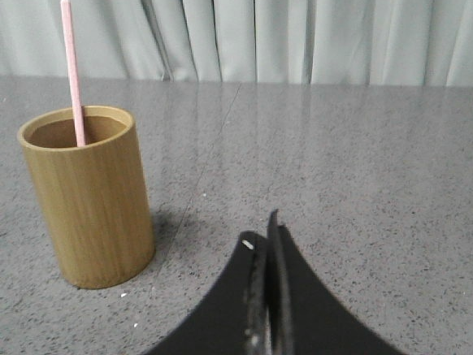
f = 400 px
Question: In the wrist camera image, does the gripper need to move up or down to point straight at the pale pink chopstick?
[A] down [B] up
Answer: [B] up

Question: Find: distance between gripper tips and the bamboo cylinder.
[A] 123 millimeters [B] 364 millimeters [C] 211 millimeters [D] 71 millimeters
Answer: [C] 211 millimeters

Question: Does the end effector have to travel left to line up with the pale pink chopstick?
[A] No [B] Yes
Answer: [B] Yes

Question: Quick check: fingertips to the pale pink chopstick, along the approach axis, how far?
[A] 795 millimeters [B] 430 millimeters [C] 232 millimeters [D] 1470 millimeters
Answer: [C] 232 millimeters

